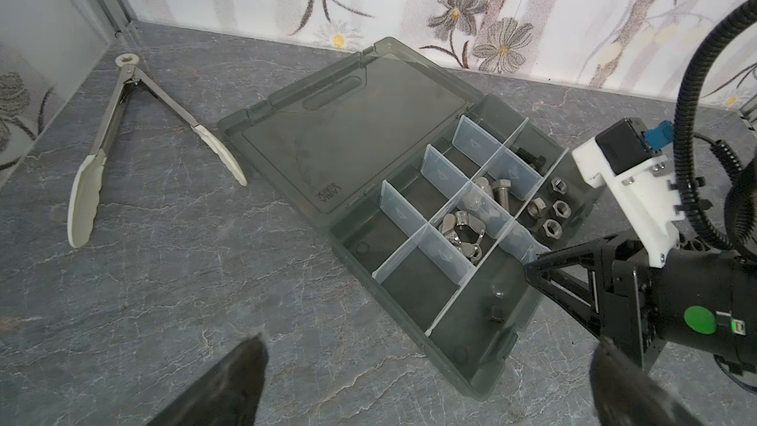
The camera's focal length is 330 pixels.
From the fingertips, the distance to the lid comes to 364 mm.
